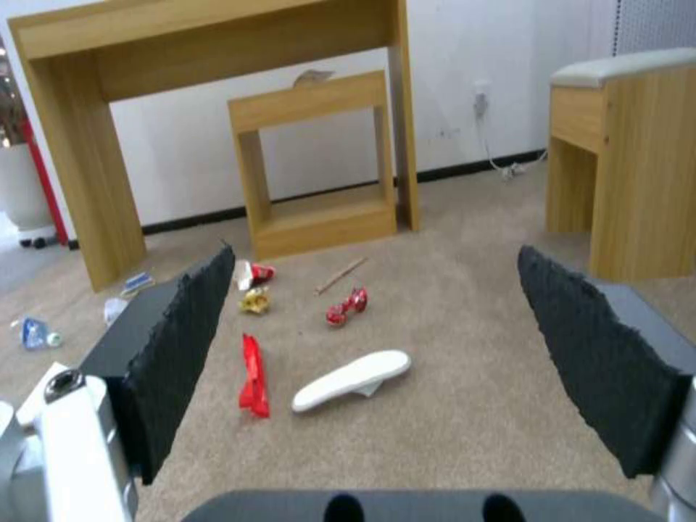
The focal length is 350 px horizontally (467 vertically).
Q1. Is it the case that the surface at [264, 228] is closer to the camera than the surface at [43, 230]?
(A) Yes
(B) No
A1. (A)

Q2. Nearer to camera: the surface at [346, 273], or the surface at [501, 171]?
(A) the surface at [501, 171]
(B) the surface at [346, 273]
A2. (B)

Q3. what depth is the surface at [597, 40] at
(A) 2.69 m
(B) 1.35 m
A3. (B)

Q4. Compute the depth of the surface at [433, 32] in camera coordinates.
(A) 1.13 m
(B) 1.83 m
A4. (B)

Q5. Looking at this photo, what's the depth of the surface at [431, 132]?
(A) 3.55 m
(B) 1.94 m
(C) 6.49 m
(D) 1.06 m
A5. (B)

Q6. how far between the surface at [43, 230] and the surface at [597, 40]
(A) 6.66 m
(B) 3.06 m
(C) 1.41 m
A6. (B)

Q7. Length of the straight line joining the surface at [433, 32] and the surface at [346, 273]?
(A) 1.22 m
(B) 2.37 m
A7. (A)

